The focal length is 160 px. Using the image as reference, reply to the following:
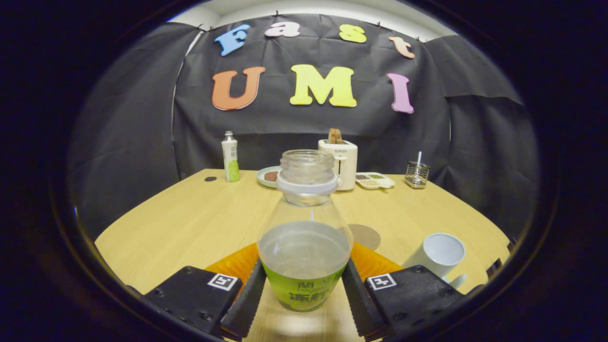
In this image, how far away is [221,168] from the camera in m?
0.804

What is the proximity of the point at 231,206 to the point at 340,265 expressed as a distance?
0.382m

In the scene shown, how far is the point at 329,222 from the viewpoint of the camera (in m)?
0.089

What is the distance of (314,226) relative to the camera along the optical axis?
0.279ft

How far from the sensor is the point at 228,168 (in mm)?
584

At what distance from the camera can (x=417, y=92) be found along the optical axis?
28.11 inches

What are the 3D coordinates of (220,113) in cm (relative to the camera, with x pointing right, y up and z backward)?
(-45.8, 36.9, -72.8)

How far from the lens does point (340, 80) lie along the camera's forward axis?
0.718 metres

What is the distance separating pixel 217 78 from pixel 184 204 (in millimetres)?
819

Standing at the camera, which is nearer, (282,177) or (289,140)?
(282,177)

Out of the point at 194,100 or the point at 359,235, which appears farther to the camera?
the point at 194,100

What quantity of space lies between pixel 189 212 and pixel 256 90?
2.421ft

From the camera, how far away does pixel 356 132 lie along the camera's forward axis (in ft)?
2.548

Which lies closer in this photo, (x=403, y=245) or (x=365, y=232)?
(x=403, y=245)

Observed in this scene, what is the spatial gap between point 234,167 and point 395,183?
659 millimetres

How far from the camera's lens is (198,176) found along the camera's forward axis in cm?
66.0

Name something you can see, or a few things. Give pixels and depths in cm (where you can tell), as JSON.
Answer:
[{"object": "coaster", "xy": [364, 236], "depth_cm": 26.3}, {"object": "white cup", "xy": [438, 255]}, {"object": "open bottle", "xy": [304, 250], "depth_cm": 7.9}, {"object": "table", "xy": [183, 225], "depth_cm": 25.3}]

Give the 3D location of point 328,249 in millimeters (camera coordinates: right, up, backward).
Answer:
(14, -53, -81)
